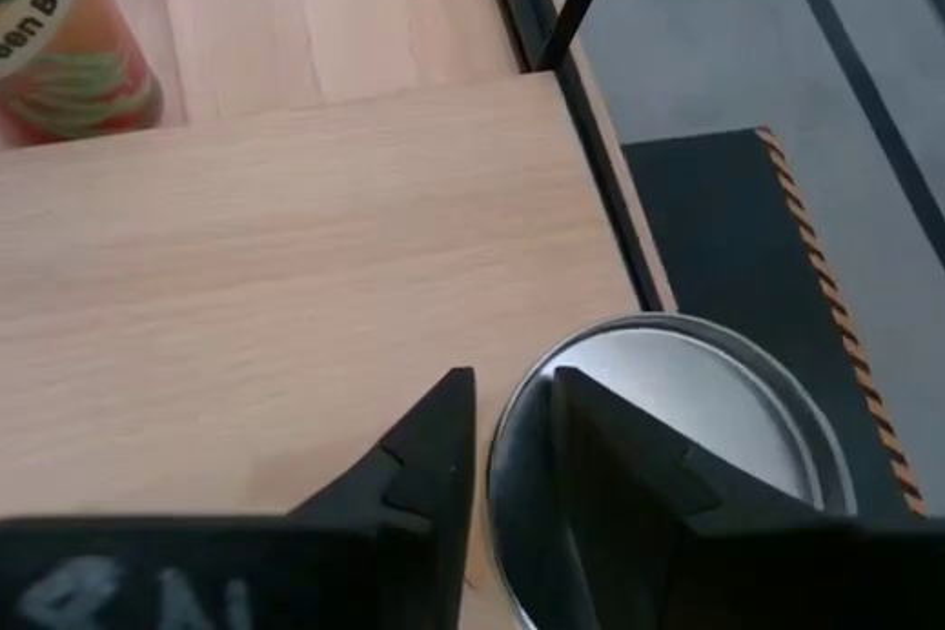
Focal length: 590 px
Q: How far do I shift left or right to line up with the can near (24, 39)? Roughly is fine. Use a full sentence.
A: The TCP must translate sideways to align with the can near (24, 39), by 146 mm left.
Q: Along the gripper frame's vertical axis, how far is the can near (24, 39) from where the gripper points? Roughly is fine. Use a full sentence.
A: In the gripper's frame, the vertical correction needed to align with the can near (24, 39) is 68 mm up.
